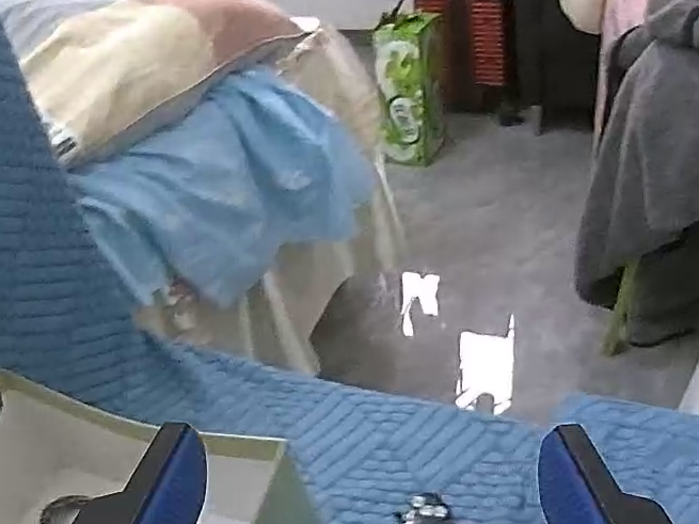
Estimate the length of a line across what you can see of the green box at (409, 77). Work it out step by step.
Physical span: about 37.4 cm
Edges: (404, 11), (416, 164)
Span in the image = sqrt((416 - 404)^2 + (164 - 11)^2) = 153 px
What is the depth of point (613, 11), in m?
1.058
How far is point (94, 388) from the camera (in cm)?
50.8
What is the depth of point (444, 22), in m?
1.649
